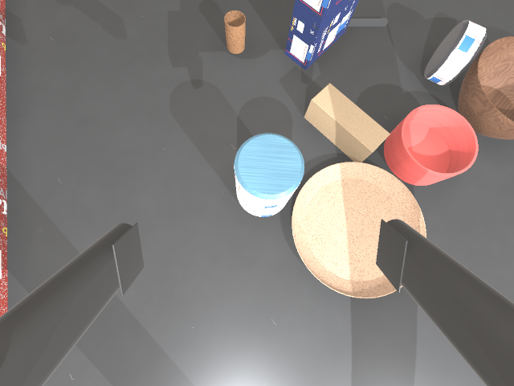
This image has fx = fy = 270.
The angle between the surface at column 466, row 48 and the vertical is 54°.
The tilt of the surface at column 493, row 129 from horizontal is 70°.
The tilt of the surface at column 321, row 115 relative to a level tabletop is 90°.
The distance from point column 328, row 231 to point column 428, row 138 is 0.215 m.
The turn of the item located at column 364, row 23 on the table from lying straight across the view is 4°.
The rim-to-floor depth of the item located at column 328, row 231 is 0.014 m.
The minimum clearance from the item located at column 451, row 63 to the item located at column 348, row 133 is 0.137 m.
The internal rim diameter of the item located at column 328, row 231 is 0.181 m.
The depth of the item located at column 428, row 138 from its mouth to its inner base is 0.044 m.
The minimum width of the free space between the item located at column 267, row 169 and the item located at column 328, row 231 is 0.010 m.
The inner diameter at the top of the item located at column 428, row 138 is 0.098 m.
